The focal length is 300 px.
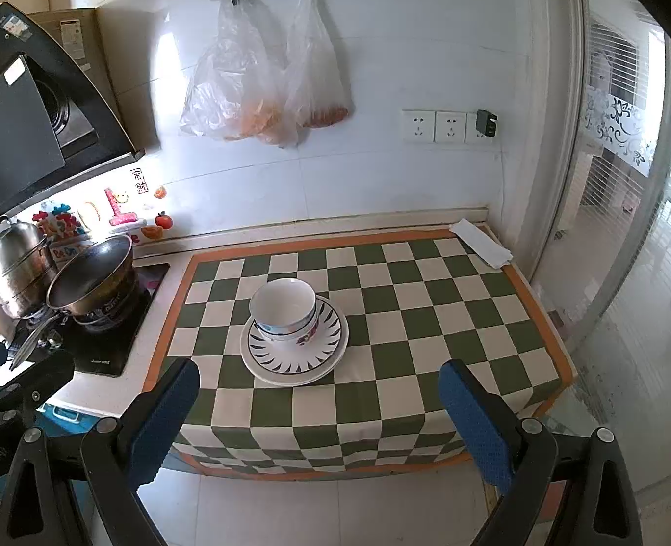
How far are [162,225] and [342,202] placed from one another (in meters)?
0.568

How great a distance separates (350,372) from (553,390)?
0.441 m

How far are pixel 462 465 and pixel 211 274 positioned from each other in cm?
119.3

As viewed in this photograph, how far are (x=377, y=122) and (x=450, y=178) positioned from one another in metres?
0.274

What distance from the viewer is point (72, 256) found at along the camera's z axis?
0.868 metres

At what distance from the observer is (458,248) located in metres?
0.792

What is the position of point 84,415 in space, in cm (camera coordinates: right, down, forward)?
(-64.3, 36.9, 50.9)

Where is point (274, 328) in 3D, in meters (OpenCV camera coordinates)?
(-0.099, 0.091, 0.485)

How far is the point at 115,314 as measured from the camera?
0.650 m

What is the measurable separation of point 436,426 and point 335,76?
74.4 cm

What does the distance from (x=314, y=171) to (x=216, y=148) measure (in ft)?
0.880

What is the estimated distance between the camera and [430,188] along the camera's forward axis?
823 mm

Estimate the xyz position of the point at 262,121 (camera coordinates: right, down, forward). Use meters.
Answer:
(-0.147, -0.311, 0.550)

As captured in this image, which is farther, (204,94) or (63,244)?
(63,244)

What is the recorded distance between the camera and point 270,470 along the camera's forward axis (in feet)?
2.045

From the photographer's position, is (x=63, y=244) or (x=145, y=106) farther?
(x=63, y=244)

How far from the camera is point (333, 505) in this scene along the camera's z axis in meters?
0.915

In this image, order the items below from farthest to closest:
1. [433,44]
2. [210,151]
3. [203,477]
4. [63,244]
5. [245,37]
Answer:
[203,477], [63,244], [210,151], [433,44], [245,37]

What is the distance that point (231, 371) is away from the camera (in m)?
0.559

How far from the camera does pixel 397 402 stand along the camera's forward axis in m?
0.495

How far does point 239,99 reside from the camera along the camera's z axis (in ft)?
1.647

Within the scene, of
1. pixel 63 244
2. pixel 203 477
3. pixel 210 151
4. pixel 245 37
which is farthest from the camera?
pixel 203 477

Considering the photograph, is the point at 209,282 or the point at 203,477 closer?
the point at 209,282
